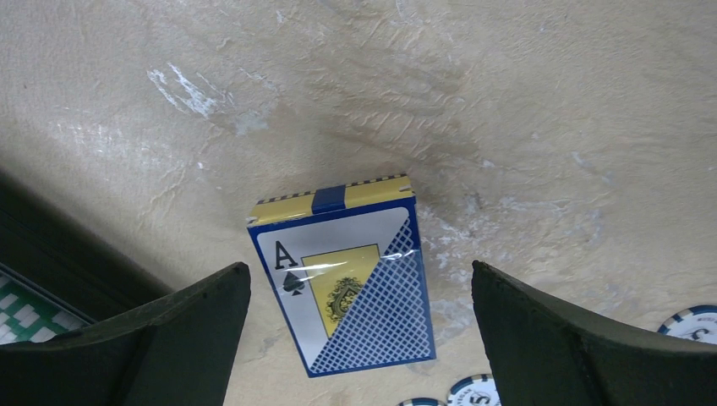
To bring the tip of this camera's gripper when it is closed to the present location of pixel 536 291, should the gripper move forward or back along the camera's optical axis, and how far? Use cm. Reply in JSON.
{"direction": "back", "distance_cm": 4.0}

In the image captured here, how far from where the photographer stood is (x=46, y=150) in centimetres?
14.5

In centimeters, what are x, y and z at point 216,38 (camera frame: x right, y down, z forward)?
(-5.2, -6.0, 12.8)

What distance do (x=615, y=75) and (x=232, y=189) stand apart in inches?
6.23

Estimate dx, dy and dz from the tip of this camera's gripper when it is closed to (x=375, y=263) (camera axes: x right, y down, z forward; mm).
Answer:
(6, -4, 1)

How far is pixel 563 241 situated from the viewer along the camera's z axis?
0.173m

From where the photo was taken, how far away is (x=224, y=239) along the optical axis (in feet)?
0.549

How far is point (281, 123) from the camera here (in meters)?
0.143

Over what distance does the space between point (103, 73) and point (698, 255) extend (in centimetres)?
27.5

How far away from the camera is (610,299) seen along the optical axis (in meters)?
0.192

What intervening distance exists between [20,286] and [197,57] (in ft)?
0.349

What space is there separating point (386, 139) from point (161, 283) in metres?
0.129

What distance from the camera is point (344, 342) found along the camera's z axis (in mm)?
170

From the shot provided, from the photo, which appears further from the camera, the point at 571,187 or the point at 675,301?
the point at 675,301

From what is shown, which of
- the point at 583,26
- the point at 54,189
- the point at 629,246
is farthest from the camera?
the point at 629,246

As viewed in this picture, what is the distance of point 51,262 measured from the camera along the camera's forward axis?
14.2 cm

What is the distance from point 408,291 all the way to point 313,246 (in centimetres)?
4.6

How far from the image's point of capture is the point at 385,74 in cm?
13.6

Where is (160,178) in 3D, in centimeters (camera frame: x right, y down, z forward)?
(-8.6, -1.2, 15.2)

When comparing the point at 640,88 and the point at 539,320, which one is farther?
the point at 640,88

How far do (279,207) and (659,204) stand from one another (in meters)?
0.170

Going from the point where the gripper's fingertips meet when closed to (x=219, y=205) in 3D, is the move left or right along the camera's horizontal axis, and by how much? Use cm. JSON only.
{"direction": "left", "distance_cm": 6.1}

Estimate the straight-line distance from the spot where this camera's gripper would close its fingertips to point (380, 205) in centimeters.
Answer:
3.0

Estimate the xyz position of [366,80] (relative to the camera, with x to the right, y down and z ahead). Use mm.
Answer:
(0, -47, 137)

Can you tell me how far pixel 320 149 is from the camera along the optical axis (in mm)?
149

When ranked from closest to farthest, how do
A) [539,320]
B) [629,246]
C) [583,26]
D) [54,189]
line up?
[539,320]
[583,26]
[54,189]
[629,246]

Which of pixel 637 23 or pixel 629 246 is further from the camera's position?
pixel 629 246
